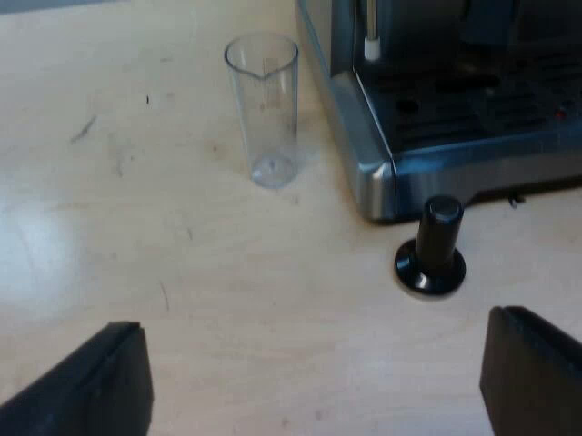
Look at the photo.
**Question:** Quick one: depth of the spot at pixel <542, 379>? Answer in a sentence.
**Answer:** Along the camera's viewing axis, the spot at pixel <542, 379> is 95 millimeters out.

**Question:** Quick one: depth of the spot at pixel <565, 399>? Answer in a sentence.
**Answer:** Along the camera's viewing axis, the spot at pixel <565, 399> is 88 millimeters out.

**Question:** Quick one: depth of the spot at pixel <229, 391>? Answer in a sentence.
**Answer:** Along the camera's viewing axis, the spot at pixel <229, 391> is 342 millimeters out.

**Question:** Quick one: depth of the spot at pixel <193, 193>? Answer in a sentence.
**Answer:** Along the camera's viewing axis, the spot at pixel <193, 193> is 452 millimeters out.

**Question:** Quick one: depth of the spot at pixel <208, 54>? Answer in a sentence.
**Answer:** Along the camera's viewing axis, the spot at pixel <208, 54> is 580 millimeters out.

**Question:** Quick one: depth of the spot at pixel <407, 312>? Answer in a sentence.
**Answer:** Along the camera's viewing axis, the spot at pixel <407, 312> is 374 millimeters out.

